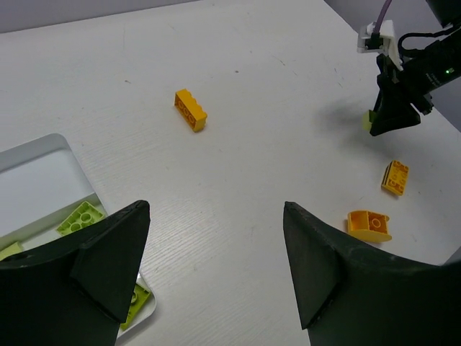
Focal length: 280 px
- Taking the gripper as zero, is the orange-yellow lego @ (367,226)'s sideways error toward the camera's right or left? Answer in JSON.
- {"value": "right"}
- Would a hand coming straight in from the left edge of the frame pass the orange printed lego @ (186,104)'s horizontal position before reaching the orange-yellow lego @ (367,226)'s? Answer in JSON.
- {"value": "yes"}
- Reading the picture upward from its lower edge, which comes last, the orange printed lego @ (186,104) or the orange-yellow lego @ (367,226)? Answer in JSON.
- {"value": "the orange printed lego"}
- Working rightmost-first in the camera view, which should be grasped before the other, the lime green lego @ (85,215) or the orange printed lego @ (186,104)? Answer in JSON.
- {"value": "the orange printed lego"}
